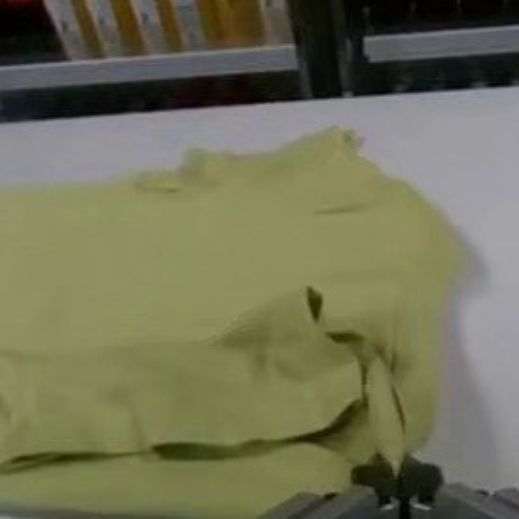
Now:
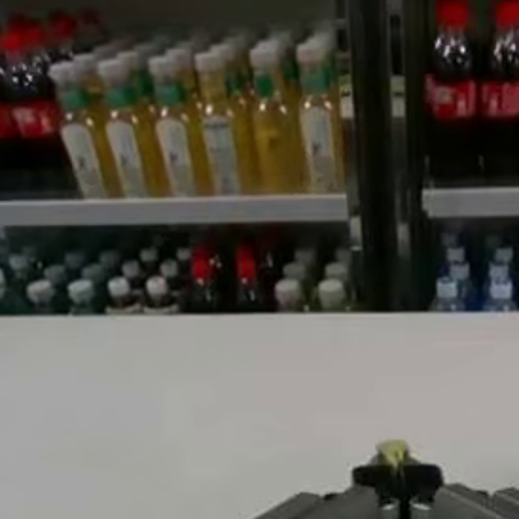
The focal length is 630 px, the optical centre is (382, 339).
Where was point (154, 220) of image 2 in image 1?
[132, 78]
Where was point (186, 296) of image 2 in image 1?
hidden
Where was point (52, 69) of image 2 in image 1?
out of view
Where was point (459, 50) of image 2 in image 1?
out of view
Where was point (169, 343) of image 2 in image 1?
[146, 128]
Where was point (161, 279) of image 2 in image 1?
hidden
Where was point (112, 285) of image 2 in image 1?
hidden
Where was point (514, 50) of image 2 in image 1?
out of view
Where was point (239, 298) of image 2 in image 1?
hidden
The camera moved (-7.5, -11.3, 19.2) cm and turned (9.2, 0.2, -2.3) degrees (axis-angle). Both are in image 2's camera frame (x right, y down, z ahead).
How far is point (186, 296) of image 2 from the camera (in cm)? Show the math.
Same point in image 1: hidden, so can't triangulate
Depth ≈ 102.8 cm
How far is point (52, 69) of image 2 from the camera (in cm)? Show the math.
Same point in image 1: out of view, so can't triangulate
Depth ≈ 89.0 cm
